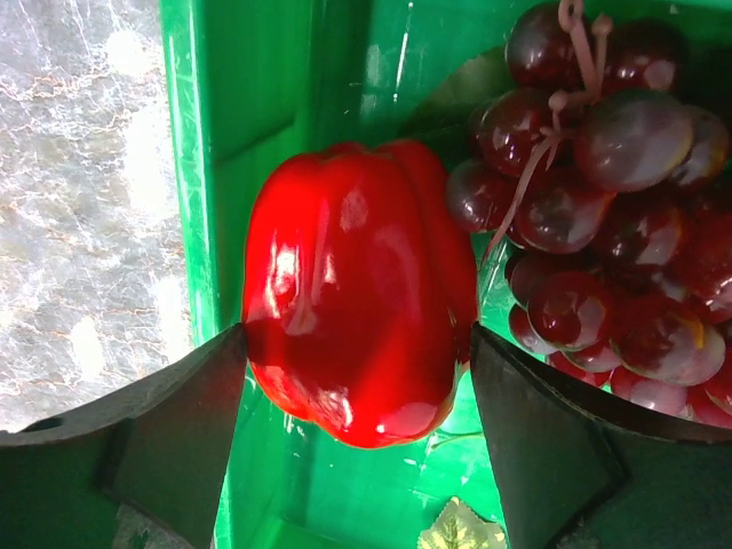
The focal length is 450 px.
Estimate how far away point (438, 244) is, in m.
0.129
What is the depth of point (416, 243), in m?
0.123
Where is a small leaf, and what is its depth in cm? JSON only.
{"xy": [455, 528], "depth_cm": 26.7}
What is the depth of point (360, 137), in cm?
16.4
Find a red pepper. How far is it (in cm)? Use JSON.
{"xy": [359, 315], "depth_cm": 12.3}
